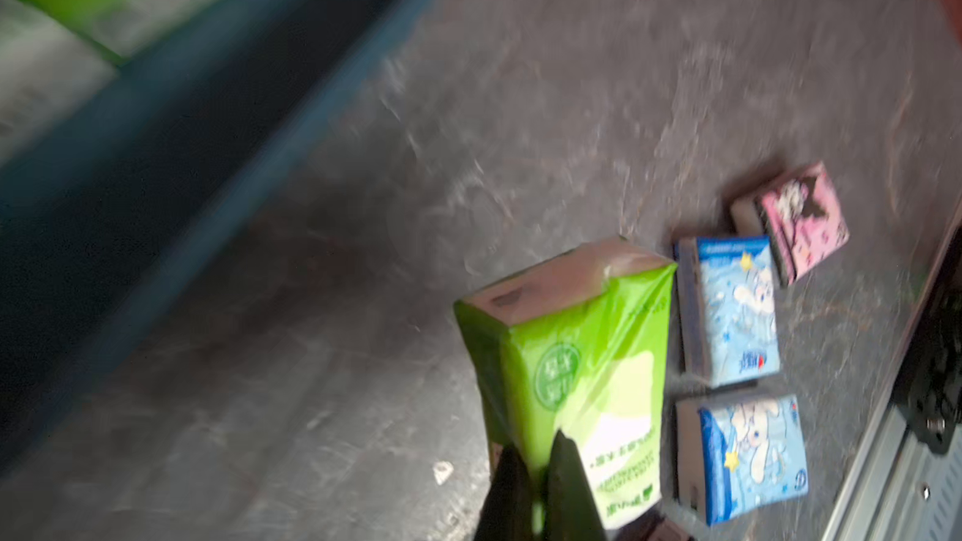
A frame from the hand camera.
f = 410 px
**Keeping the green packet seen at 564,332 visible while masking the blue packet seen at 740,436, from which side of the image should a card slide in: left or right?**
right

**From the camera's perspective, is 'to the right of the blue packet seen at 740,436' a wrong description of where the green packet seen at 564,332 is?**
yes

